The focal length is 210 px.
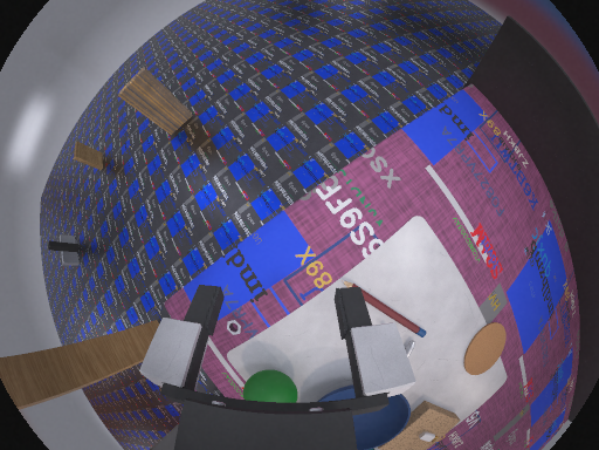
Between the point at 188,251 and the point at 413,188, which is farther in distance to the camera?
the point at 188,251

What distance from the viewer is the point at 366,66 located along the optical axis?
1.117 meters

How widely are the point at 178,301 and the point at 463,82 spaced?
2030 millimetres

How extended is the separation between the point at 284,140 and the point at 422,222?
1.041m

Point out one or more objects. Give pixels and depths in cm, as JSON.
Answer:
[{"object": "nut", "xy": [232, 328], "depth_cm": 24.1}, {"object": "coaster", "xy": [484, 348], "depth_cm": 18.0}, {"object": "box", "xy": [419, 422], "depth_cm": 16.4}, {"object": "ball", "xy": [270, 387], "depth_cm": 17.9}, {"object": "pencil", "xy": [388, 311], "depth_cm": 21.2}]

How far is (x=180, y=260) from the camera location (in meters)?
1.130

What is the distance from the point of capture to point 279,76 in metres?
1.202

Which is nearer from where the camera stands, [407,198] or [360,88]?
[407,198]

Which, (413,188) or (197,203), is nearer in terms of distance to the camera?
(413,188)

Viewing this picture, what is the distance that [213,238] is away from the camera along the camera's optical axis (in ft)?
3.645

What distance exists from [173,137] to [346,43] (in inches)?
59.64

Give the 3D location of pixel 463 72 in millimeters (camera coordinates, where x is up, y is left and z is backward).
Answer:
(1248, -1343, -1000)

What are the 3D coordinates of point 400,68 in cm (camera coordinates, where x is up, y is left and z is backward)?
(111.5, -72.3, -107.9)

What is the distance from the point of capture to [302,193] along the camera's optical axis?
41.89 inches

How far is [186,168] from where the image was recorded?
47.64 inches

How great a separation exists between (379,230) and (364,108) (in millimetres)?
1133

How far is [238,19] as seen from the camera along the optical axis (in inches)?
57.02

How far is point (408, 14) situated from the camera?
115.3 centimetres
